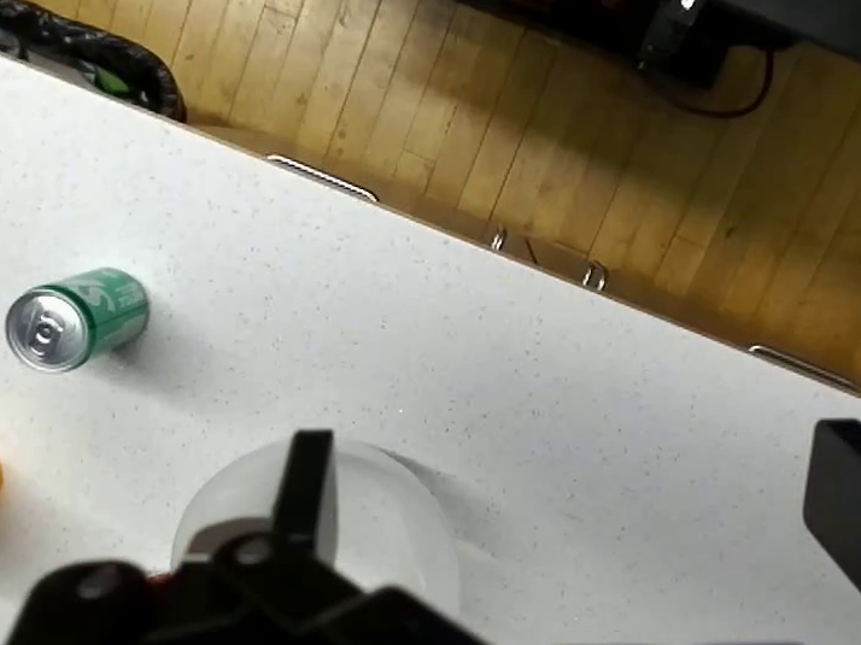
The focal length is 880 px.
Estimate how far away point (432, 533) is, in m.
0.657
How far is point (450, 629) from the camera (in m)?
0.094
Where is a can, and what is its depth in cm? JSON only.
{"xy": [80, 315], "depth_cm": 55.2}
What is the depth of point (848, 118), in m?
1.434
